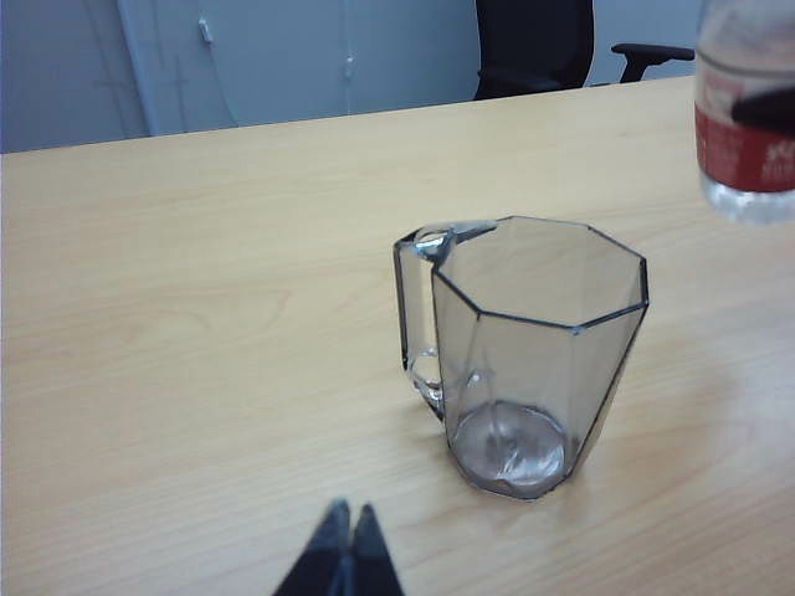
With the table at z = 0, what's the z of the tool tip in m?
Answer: 0.128
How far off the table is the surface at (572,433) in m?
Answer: 0.045
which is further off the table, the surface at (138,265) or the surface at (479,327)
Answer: surface at (479,327)
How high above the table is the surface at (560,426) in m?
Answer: 0.050
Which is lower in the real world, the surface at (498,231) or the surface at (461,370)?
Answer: surface at (461,370)
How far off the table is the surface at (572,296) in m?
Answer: 0.073
